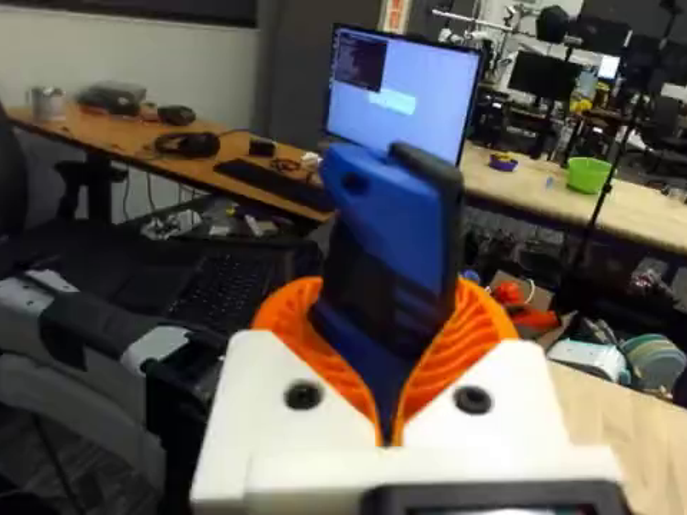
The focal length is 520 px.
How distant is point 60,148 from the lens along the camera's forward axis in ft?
7.316

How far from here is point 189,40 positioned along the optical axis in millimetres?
2854

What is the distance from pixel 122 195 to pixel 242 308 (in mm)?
2258

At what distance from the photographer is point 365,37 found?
162.4 centimetres

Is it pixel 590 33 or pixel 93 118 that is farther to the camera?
pixel 590 33

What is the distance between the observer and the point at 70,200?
1.985 metres

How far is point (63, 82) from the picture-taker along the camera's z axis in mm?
2239

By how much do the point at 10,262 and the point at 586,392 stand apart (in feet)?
5.457

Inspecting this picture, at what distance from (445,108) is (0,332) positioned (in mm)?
1238

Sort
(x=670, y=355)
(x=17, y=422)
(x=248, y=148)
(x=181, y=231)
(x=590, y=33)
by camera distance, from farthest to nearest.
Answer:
(x=590, y=33) > (x=181, y=231) > (x=248, y=148) > (x=17, y=422) > (x=670, y=355)

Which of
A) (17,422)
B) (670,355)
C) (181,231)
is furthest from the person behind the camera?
(181,231)

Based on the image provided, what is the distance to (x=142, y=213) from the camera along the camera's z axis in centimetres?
299.5

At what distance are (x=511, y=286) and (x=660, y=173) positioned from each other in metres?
5.285

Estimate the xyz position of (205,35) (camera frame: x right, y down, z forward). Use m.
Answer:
(-0.769, -1.246, 2.951)

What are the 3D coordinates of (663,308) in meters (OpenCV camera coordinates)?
(1.284, 0.205, 2.044)

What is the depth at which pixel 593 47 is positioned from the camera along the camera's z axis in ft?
17.437

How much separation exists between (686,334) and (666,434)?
5.046 feet

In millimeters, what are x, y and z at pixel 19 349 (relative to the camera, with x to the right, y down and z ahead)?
(-276, 79, 462)

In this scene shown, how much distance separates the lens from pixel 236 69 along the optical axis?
328.3cm

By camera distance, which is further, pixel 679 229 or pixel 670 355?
pixel 679 229

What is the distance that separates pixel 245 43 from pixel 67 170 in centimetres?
177.5

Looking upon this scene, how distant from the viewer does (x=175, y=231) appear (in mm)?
2991

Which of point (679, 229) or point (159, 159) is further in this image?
point (679, 229)
